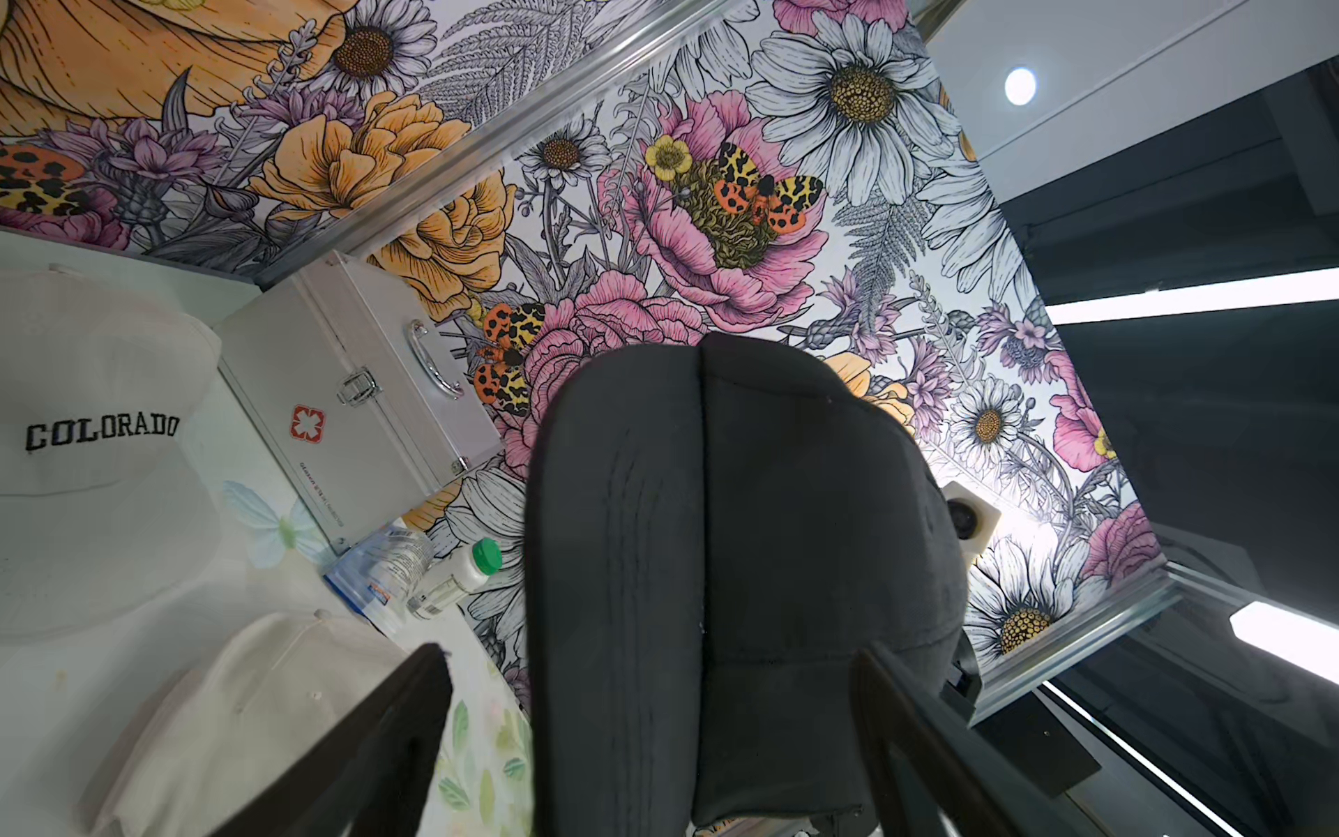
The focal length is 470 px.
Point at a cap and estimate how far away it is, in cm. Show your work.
Location: (109, 518)
Edge pixels: (110, 287), (110, 614)
Span in pixels = 614 − 287 = 327 px
Real span ≈ 20.4 cm
Depth = focal length × real span / span in pixels = 470 × 20.4 / 327 = 29.3 cm
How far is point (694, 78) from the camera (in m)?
0.664
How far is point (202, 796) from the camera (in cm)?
27.3
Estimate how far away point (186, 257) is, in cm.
52.8
